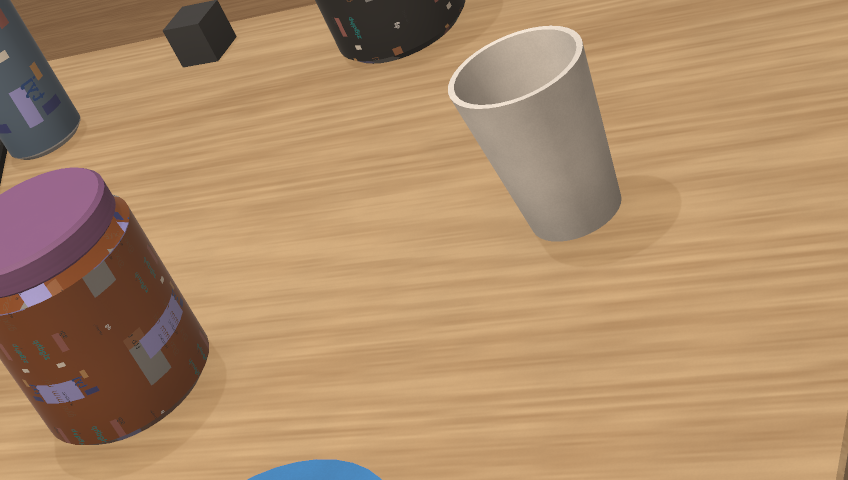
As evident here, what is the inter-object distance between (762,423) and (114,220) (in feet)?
1.02

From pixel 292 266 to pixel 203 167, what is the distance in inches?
6.17

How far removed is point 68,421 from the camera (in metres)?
0.77

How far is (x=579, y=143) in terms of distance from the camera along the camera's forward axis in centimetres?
73.3

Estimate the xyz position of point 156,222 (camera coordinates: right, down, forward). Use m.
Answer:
(-0.155, -0.010, 0.942)

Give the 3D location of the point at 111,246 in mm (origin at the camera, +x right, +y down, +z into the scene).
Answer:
(-142, 3, 739)

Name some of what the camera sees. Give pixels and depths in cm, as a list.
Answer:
- cube (199,33): 108.1 cm

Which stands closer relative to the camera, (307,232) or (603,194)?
(603,194)

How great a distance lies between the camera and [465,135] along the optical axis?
0.88 meters

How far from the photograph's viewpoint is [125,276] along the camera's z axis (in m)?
0.74

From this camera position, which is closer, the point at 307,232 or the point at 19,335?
the point at 19,335

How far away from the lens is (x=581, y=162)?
0.74 metres

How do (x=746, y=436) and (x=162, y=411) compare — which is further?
(x=162, y=411)

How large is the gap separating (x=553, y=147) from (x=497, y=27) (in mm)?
256

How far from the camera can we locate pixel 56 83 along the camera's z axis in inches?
42.32

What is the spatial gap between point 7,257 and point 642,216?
289mm

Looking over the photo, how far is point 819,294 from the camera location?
66.3 cm

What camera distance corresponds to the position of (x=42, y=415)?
2.557 feet
